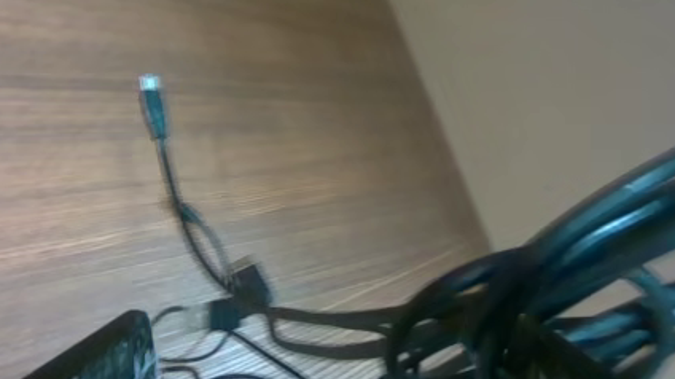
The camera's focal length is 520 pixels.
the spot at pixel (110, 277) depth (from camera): 0.447 m
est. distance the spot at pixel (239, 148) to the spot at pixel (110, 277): 0.207 m
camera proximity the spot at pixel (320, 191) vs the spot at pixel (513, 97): the spot at pixel (320, 191)
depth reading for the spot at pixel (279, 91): 0.669 m
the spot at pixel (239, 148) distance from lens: 0.592 m
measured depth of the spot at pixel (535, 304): 0.111 m
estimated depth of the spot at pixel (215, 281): 0.515 m
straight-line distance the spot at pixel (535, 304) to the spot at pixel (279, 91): 0.590 m
